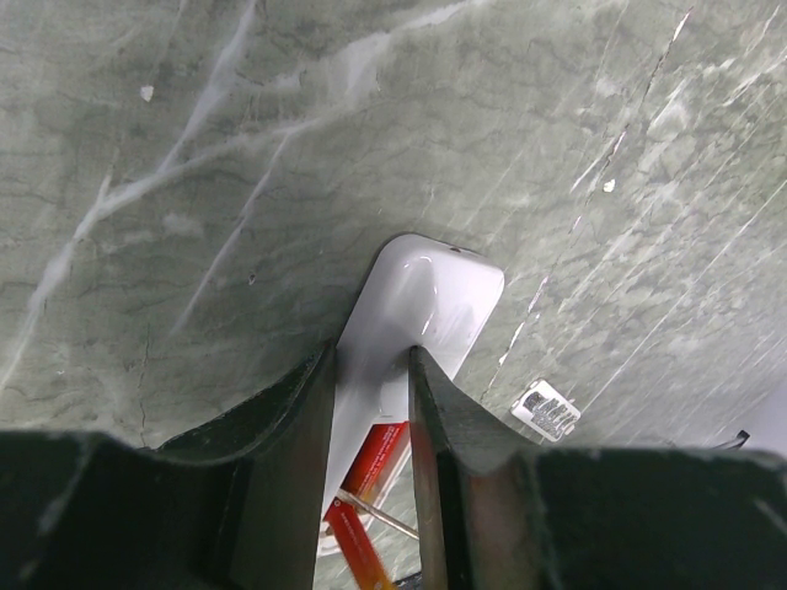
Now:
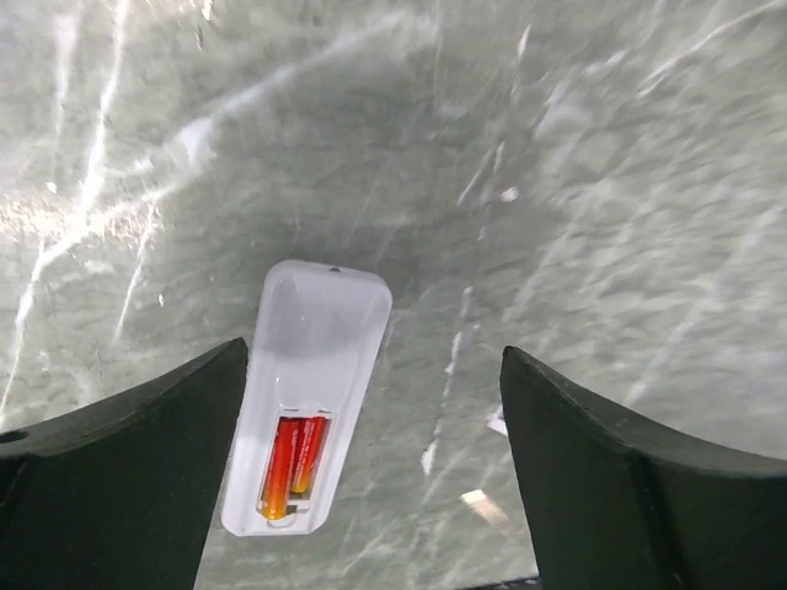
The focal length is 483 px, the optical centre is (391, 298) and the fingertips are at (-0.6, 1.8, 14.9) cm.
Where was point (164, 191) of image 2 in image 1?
[302, 126]
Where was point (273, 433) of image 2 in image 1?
[362, 441]
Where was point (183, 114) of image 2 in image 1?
[360, 22]
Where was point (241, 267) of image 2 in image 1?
[358, 239]
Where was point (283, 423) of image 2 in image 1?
[373, 431]
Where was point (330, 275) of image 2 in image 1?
[461, 259]
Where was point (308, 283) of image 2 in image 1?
[443, 268]
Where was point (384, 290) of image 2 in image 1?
[501, 279]
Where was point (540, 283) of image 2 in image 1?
[596, 276]
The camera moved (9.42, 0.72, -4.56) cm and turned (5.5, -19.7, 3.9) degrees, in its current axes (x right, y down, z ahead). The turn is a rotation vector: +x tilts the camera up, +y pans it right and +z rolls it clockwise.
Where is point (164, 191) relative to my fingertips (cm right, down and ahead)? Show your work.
Same point in image 1: (302, 126)
Lens distortion: small
With the camera's turn undone = (302, 126) rotated by (-5.5, 19.7, -3.9) degrees = (460, 179)
Shift in x = 460 - 164 = 296 px
Pixels from centre = 460 - 391 = 69 px
Depth = (focal length * move right - pixels from centre * move ahead) / shift = (483 * 9.42 - 69 * (-4.56)) / 296 = (4549.86 - (-314.64)) / 296 = 4864.5 / 296 = 16.4 cm
Right of the camera = (x - centre x) * depth / focal length = (164 - 391) * 16.4 / 483 = -7.7 cm
Down from the camera = (y - centre y) * depth / focal length = (191 - 298) * 16.4 / 483 = -3.6 cm
From the fingertips = (right, down, depth) - fingertips = (-7.7, -3.6, 16.4) - (-0.6, 1.8, 14.9) = (-7.1, -5.4, 1.5) cm
Between the fingers? no
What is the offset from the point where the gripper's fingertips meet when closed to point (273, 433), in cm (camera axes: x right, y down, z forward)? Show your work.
Same point in image 1: (362, 441)
Lens distortion: small
With the camera's turn undone = (362, 441) rotated by (-5.5, 19.7, -3.9) degrees = (546, 497)
Shift in x = 546 - 273 = 273 px
Pixels from centre = 546 - 391 = 155 px
Depth = (focal length * move right - pixels from centre * move ahead) / shift = (483 * 9.42 - 155 * (-4.56)) / 273 = (4549.86 - (-706.8)) / 273 = 5256.66 / 273 = 19.3 cm
Right of the camera = (x - centre x) * depth / focal length = (273 - 391) * 19.3 / 483 = -4.7 cm
Down from the camera = (y - centre y) * depth / focal length = (433 - 298) * 19.3 / 483 = 5.4 cm
From the fingertips = (right, down, depth) - fingertips = (-4.7, 5.4, 19.3) - (-0.6, 1.8, 14.9) = (-4.1, 3.6, 4.4) cm
Between the fingers? no
